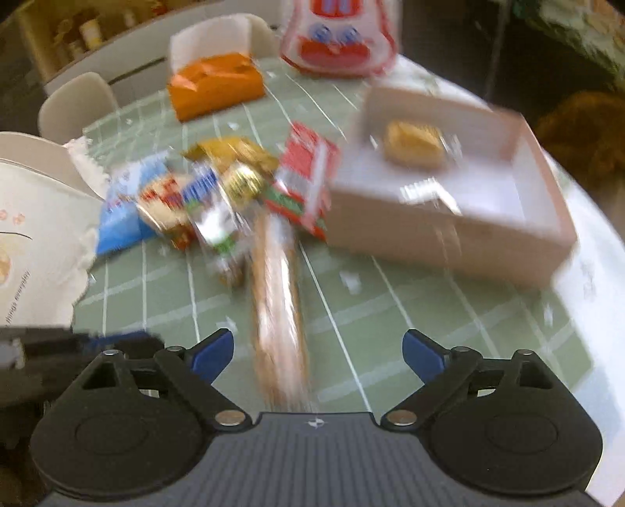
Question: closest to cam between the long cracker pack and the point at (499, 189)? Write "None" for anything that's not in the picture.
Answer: long cracker pack

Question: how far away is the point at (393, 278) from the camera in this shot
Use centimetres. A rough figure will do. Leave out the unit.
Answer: 22

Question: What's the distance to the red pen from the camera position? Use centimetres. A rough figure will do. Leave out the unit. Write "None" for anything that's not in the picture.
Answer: None

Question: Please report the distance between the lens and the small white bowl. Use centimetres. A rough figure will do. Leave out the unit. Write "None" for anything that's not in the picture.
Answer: None

